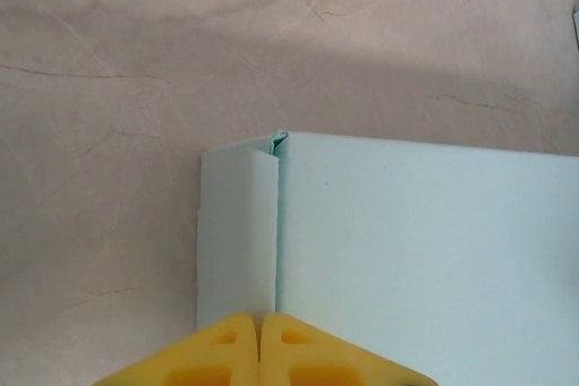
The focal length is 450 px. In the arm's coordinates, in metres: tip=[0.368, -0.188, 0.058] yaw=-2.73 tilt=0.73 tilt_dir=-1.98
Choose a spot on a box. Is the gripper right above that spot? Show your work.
Box: pixel (469, 264)
Where the gripper would land: (193, 305)
Gap right in the picture ≈ 0.066 m
Gap up in the picture ≈ 0.009 m
Picture right, in the arm's axes = (cos(yaw), sin(yaw)) = (cos(-2.73), sin(-2.73)) = (-0.916, -0.400)
Picture up, in the arm's axes = (-sin(yaw), cos(yaw)) = (0.400, -0.916)
Move = gap right × picture right + gap up × picture up = 0.066 × (-0.916, -0.400) + 0.009 × (0.400, -0.916) = (-0.057, -0.035) m
New position = tip + move = (0.368, -0.188) + (-0.057, -0.035) = (0.311, -0.223) m
Distance to move = √((-0.057)² + (-0.035)²) = 0.067 m
Lined up (within 0.02 m)? 0.067 ≥ 0.02, so no
